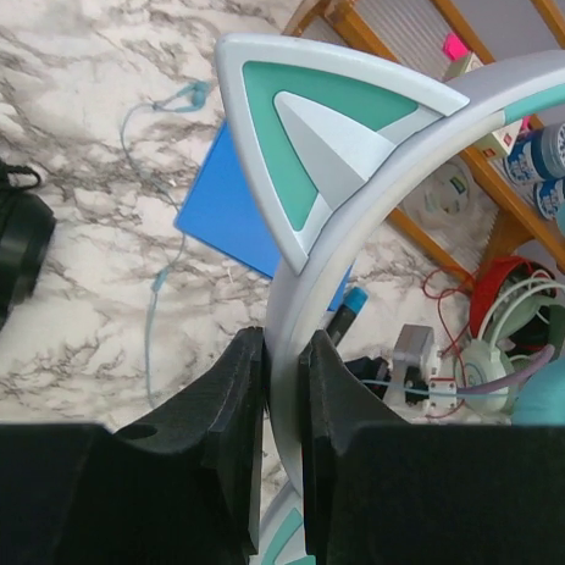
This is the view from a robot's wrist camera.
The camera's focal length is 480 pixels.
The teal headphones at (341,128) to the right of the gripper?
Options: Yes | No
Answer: Yes
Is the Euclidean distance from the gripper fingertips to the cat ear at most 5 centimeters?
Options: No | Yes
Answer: No
